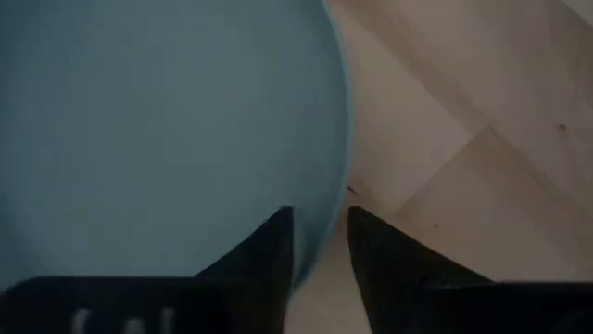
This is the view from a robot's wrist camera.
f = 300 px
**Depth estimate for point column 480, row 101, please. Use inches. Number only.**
3.9

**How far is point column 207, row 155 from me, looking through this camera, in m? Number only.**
0.122

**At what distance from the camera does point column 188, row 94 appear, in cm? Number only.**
12.1

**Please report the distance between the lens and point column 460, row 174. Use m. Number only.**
0.098

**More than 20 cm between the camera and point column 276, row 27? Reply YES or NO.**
NO

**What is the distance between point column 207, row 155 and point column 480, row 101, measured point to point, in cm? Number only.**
10.1

